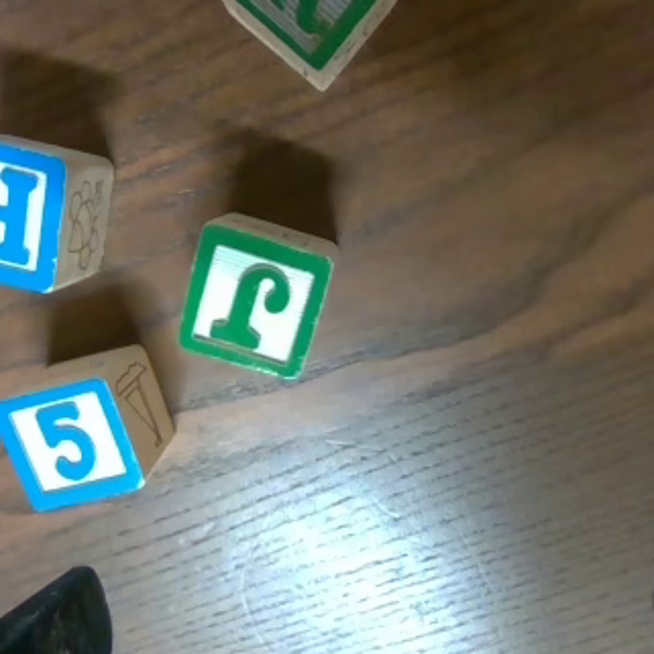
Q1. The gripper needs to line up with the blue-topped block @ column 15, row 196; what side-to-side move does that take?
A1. Left: 7.5 centimeters.

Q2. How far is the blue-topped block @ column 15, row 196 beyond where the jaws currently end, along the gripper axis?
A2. 7.2 centimeters.

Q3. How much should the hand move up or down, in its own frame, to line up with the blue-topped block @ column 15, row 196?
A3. Up: 4.5 centimeters.

